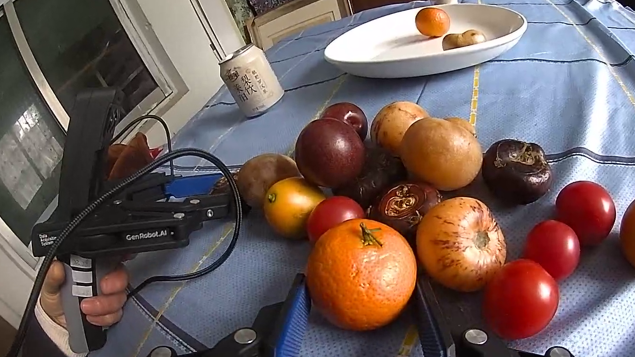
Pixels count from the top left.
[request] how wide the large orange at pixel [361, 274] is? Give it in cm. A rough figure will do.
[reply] about 4 cm
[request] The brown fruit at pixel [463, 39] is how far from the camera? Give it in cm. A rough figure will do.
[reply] about 23 cm
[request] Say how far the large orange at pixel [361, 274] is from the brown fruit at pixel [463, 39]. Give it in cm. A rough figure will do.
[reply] about 24 cm
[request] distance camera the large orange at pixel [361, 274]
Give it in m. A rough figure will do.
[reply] about 0.10 m
